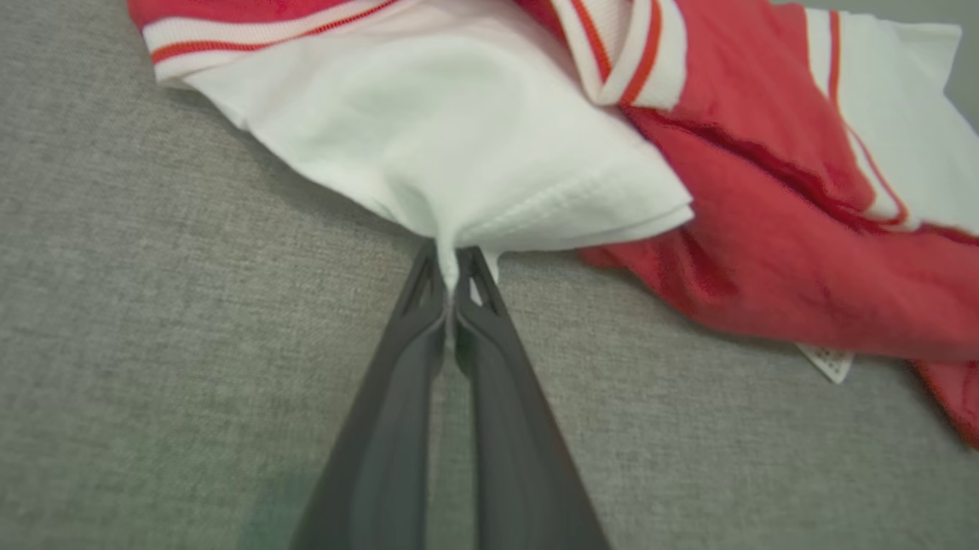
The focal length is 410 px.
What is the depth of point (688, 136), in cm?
9.2
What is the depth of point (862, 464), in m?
0.11
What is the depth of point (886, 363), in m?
0.13
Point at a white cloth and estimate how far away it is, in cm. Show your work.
Position in the image: (454, 151)
Opposite edges: (380, 215), (525, 37)
Span in pixels = √((525 - 380)² + (215 - 37)²) = 230 px
Physical span ≈ 5.3 cm
Distance = focal length × physical span / span in pixels = 410 × 5.3 / 230 = 9.4 cm
